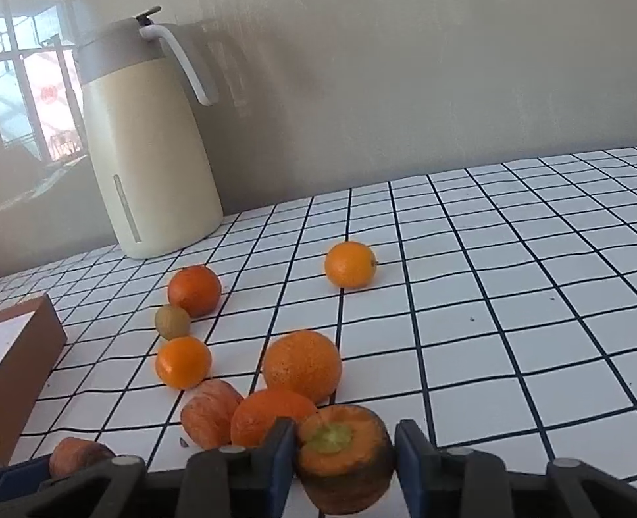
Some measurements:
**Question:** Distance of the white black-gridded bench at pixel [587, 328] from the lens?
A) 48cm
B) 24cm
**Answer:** B

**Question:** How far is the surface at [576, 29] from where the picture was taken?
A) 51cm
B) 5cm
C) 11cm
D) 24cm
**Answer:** A

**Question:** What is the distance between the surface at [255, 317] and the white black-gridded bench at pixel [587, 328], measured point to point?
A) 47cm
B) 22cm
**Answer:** B

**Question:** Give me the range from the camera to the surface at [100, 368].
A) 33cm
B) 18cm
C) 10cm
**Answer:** A

